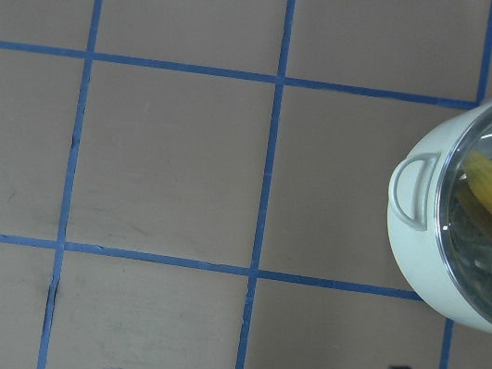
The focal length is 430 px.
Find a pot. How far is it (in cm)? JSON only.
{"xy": [451, 241], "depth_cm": 38.9}
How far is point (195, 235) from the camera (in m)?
0.524
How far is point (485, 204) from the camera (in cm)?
44.8
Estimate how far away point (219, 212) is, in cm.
52.4
